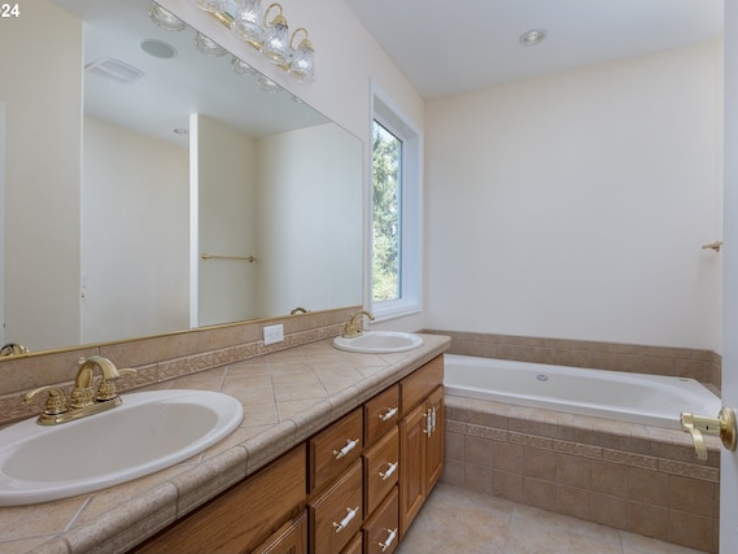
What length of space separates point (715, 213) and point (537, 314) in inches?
48.9

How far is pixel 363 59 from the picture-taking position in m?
2.20

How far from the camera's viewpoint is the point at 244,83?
1418mm

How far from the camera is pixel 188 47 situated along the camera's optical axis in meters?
1.20

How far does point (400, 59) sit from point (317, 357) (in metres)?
2.23

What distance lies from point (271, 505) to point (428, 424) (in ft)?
3.59

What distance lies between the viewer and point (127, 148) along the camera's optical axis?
103cm

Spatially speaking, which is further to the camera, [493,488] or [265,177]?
[493,488]

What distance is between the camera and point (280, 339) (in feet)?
5.04

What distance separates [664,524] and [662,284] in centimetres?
146

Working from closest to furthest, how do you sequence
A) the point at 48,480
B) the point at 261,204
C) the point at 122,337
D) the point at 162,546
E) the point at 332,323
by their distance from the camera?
the point at 162,546, the point at 48,480, the point at 122,337, the point at 261,204, the point at 332,323

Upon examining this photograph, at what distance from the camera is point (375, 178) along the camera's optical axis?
8.62 feet

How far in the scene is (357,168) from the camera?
83.9 inches

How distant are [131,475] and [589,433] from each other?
1.90m

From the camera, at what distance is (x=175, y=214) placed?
1172mm

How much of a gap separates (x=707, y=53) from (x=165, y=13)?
120 inches

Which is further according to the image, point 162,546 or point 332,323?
point 332,323

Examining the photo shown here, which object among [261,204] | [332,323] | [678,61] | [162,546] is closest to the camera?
[162,546]

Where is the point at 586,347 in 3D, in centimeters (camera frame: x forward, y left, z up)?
(251, -160, -51)

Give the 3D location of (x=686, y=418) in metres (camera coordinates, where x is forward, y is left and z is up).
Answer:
(0.66, -0.61, -0.27)

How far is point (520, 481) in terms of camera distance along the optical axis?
183cm

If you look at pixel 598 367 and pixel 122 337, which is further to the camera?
pixel 598 367

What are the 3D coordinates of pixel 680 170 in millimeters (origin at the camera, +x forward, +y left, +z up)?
(2248, -2054, 700)
